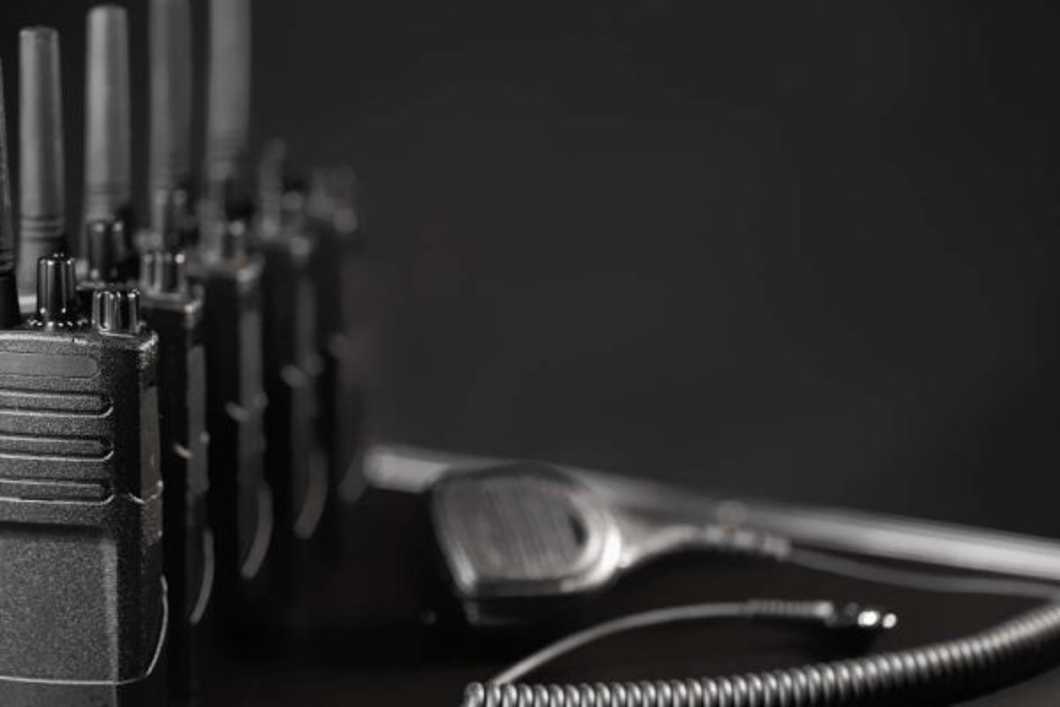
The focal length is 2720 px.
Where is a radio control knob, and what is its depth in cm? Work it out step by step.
Location: (57, 290)
Edges: (55, 253), (57, 326)
Size in pixels = √((57 − 55)² + (326 − 253)²) = 73 px
Physical size ≈ 1.7 cm
Distance from the camera = focal length × physical size / size in pixels = 2720 × 1.7 / 73 = 63.3 cm
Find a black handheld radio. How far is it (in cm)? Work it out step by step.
Location: (290, 379)
Edges: (276, 142), (297, 605)
Size in pixels = √((297 − 276)² + (605 − 142)²) = 463 px
Physical size ≈ 13.3 cm
Distance from the camera = focal length × physical size / size in pixels = 2720 × 13.3 / 463 = 78.1 cm
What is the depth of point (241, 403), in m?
0.72
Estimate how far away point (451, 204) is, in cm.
89.3
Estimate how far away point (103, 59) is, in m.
0.69
